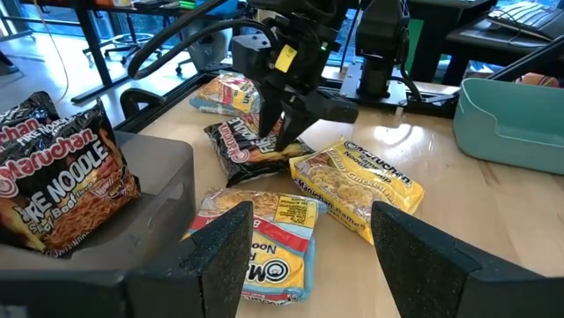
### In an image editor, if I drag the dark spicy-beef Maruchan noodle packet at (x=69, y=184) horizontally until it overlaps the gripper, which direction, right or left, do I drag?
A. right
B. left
A

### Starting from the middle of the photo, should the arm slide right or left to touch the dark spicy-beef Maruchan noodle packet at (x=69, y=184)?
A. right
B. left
B

